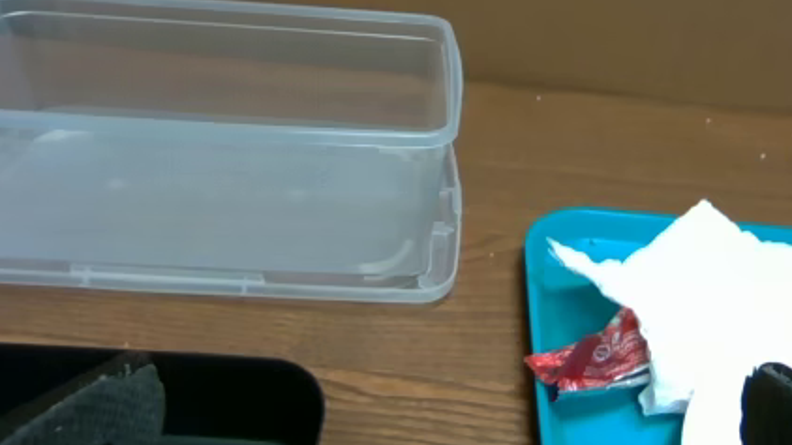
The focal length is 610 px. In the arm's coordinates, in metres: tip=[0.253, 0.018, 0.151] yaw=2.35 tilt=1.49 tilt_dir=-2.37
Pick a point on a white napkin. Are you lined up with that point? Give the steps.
White napkin: at (736, 297)
Going straight down, the gripper lands: below the image
Gap right in the image ~ 0.167 m
Gap up in the image ~ 0.186 m
Image right, in the arm's axes = (cos(yaw), sin(yaw)) = (cos(2.35), sin(2.35)) = (-0.703, 0.711)
Image up, in the arm's axes = (-sin(yaw), cos(yaw)) = (-0.711, -0.703)
Move = gap right * image right + gap up * image up = 0.167 * (-0.703, 0.711) + 0.186 * (-0.711, -0.703) = (-0.250, -0.012) m
Target = tip + move = (0.253, 0.018) + (-0.250, -0.012) = (0.003, 0.006) m
Length of the move = sqrt((-0.250)**2 + (-0.012)**2) = 0.250 m
Lined up (within 0.02 m)? 0.250 >= 0.02, so no
